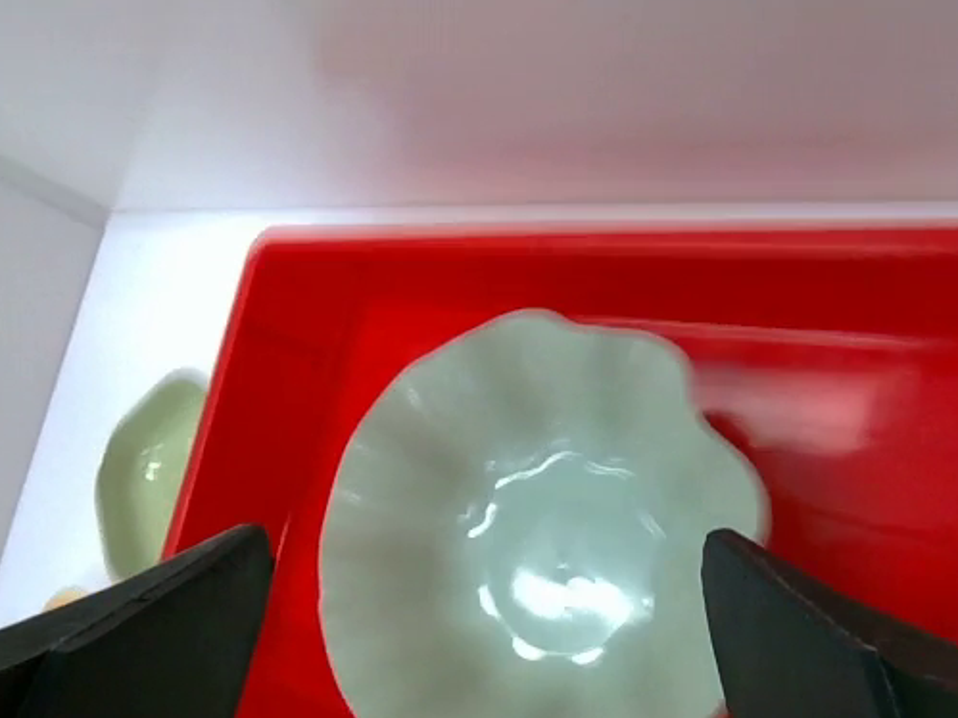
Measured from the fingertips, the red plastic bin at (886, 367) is 10 in away.
